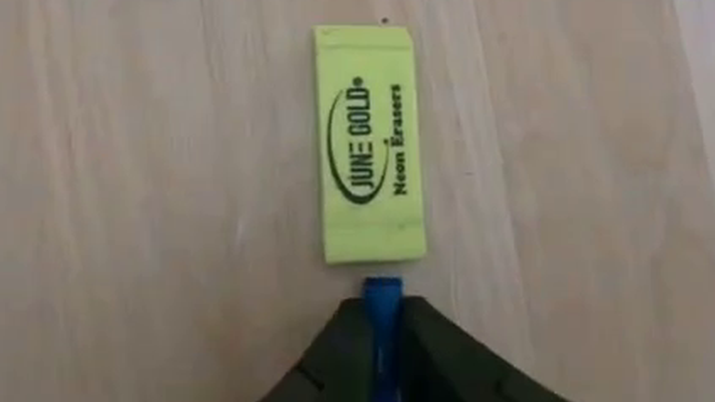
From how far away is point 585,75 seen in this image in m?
0.10

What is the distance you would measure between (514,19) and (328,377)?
2.84 inches

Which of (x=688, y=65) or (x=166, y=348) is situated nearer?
(x=166, y=348)

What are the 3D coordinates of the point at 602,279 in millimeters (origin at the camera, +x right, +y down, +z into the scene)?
(45, 15, 102)

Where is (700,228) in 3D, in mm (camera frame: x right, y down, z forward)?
(65, 5, 107)

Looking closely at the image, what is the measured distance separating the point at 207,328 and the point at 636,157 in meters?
0.08

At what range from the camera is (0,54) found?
8.5cm

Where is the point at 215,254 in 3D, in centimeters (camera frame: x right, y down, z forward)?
(-2.4, 0.9, 8.9)

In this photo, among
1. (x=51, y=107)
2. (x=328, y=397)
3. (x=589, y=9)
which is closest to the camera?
(x=328, y=397)

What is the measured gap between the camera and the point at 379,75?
9.6cm

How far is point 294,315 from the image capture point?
3.53 inches

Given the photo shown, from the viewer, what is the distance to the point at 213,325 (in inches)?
3.46

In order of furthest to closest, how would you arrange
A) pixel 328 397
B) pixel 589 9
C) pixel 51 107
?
pixel 589 9 > pixel 51 107 > pixel 328 397

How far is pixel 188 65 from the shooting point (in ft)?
0.30

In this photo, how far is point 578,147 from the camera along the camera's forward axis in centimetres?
10.3

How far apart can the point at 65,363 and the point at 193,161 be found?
38mm

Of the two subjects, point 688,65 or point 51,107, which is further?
point 688,65

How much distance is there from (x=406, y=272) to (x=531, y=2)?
5.5 cm

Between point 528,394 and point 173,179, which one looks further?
point 173,179

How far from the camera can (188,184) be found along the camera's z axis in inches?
3.50

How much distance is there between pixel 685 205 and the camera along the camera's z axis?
10.7 cm

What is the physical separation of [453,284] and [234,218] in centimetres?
3.9

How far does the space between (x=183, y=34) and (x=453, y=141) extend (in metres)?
0.05
